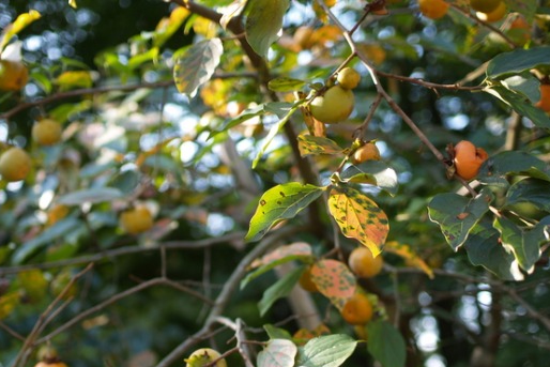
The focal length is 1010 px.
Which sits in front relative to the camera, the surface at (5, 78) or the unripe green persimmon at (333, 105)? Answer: the unripe green persimmon at (333, 105)
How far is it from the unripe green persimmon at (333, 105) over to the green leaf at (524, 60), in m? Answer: 0.163 meters
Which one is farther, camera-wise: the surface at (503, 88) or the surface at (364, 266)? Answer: the surface at (364, 266)
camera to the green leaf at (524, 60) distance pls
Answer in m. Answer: 0.833 meters
